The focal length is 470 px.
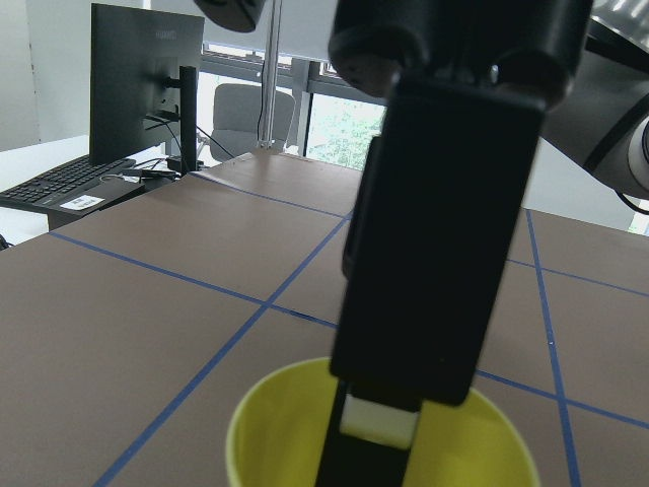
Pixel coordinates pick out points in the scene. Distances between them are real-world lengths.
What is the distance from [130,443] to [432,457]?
1.222 ft

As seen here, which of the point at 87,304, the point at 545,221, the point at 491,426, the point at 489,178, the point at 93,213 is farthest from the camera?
the point at 545,221

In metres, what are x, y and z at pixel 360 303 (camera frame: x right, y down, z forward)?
(0.009, 0.014, 0.115)

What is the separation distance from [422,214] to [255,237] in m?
0.78

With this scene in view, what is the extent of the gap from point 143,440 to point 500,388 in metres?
0.42

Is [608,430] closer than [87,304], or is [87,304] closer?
[608,430]

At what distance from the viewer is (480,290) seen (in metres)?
0.11

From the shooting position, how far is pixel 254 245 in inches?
33.16

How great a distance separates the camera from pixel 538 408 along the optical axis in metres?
0.56

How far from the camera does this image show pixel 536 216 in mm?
1231

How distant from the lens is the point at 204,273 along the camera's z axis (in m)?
0.73

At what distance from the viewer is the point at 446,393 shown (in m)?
0.12

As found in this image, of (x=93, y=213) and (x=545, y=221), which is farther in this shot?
(x=545, y=221)

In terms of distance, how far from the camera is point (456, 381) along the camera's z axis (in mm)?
116

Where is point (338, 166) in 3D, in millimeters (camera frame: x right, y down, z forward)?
(40, -230, 1377)

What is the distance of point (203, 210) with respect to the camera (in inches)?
37.34

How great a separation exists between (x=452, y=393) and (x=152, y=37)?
1110mm

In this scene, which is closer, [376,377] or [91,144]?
[376,377]

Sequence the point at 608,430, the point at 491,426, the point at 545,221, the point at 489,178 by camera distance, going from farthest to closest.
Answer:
the point at 545,221, the point at 608,430, the point at 491,426, the point at 489,178

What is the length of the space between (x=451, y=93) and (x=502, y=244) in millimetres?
35

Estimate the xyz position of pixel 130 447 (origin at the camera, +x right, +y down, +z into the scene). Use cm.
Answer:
(-17.8, 18.5, 43.0)

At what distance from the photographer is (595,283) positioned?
0.91 metres

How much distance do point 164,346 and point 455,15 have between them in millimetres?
525
